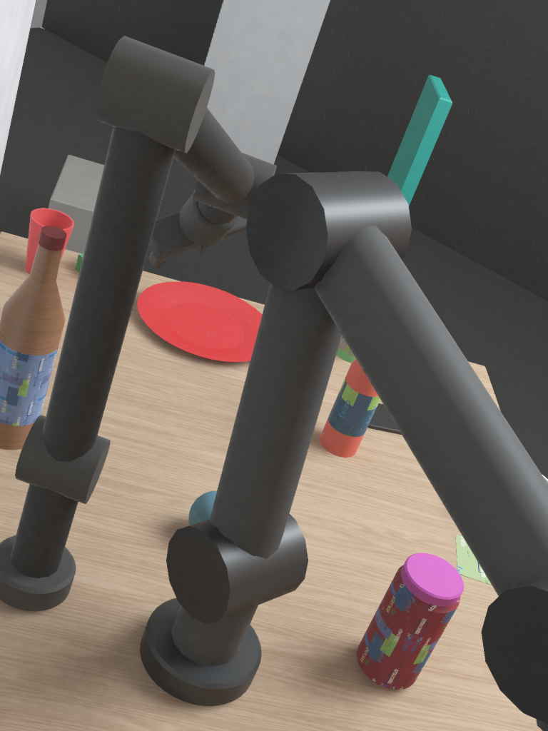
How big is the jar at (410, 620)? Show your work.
Actual size ≈ 16.4 cm
Edges: (377, 684), (442, 559)
Size in pixels = √((442 − 377)² + (684 − 559)²) = 141 px
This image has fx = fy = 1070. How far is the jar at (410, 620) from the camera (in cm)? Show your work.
Distance from the camera = focal length × actual size / size in pixels = 1070 × 16.4 / 141 = 124.5 cm
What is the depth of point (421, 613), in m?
1.18
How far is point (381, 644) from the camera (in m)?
1.22
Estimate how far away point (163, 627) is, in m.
1.16
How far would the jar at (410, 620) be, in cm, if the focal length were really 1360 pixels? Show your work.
Distance from the camera = focal length × actual size / size in pixels = 1360 × 16.4 / 141 = 158.2 cm
